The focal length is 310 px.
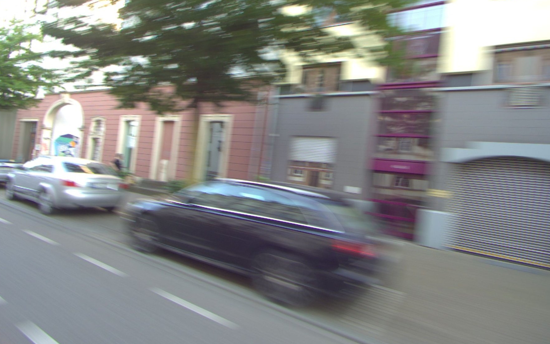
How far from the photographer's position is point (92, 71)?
367 inches

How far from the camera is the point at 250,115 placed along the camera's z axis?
12878mm

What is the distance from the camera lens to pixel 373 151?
10.6m

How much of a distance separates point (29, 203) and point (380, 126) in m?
11.8

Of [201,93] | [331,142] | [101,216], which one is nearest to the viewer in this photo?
[201,93]

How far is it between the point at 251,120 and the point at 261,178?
2411 millimetres

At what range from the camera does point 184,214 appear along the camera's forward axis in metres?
4.96

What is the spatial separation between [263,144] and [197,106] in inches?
196

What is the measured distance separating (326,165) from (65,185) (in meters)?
8.00

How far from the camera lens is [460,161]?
870 centimetres

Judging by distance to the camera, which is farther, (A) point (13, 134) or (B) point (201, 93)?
(A) point (13, 134)

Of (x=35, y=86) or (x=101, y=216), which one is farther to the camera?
(x=35, y=86)

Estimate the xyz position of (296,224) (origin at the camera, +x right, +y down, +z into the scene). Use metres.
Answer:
(0.28, 0.66, 3.95)

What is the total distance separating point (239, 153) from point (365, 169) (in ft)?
17.4

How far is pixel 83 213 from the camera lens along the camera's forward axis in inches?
331

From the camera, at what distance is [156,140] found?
1600 cm

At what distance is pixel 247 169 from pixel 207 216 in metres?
8.15

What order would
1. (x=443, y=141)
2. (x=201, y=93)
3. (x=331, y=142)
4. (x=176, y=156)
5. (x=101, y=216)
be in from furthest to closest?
(x=176, y=156) → (x=331, y=142) → (x=443, y=141) → (x=101, y=216) → (x=201, y=93)

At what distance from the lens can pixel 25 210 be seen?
26.3ft

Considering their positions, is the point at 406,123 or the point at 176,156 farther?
the point at 176,156

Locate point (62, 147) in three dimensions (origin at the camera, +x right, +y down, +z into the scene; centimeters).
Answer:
(-1662, -180, 2432)

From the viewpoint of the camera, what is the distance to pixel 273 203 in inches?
166

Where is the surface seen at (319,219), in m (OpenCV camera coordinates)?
(0.58, 0.60, 3.93)
